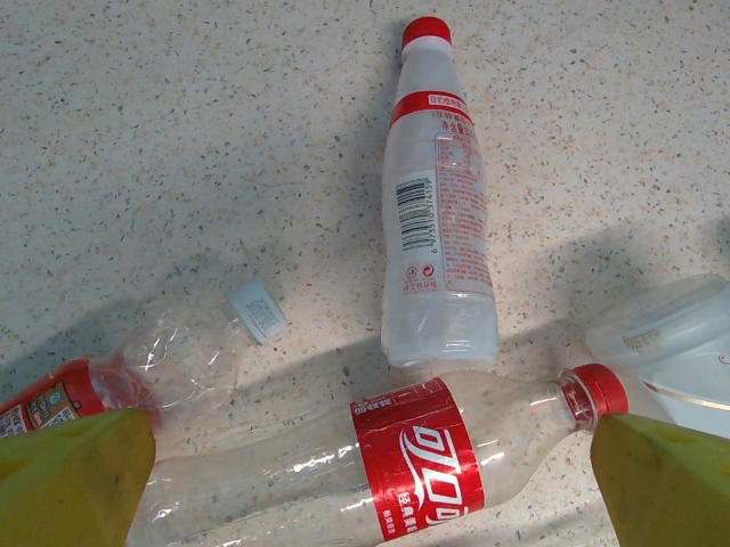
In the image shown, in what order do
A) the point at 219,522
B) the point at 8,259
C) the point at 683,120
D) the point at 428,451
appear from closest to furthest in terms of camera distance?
the point at 428,451, the point at 219,522, the point at 8,259, the point at 683,120

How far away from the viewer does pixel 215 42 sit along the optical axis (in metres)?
0.288

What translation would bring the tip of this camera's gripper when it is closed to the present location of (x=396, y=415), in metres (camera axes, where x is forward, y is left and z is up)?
(0.098, -0.012, -0.027)

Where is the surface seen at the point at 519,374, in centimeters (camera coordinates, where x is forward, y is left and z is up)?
(25.1, -8.8, -5.8)

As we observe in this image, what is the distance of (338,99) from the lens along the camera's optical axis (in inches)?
11.07

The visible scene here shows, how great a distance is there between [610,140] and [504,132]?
6.8cm

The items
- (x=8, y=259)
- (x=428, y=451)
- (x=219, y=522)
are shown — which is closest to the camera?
(x=428, y=451)

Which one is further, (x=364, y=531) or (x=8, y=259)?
(x=8, y=259)

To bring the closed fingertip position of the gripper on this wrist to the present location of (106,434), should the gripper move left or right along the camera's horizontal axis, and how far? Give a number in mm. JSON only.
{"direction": "left", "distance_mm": 48}

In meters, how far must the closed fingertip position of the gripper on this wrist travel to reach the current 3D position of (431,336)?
0.101

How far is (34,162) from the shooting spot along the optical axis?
26.8 centimetres

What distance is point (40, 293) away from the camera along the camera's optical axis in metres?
0.252

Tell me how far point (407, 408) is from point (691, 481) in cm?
13.4

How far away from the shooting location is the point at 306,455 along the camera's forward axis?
0.235 m

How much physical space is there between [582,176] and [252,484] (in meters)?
0.263

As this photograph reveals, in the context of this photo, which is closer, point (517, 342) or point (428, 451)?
point (428, 451)

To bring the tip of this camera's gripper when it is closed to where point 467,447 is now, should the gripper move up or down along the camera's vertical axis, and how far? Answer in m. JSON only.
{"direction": "down", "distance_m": 0.037}

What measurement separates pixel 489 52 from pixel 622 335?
19.7cm

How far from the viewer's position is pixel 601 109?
28.4 centimetres

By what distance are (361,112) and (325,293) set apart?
0.386 ft

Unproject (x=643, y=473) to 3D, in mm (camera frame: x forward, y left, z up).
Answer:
(76, -49, -35)

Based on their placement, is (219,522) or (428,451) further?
(219,522)

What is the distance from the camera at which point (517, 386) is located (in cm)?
21.6

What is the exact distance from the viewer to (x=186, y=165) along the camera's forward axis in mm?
270

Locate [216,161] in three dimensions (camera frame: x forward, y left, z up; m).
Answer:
(0.271, 0.091, 0.068)

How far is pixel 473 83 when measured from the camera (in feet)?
0.940

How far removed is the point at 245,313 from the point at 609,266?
0.210 metres
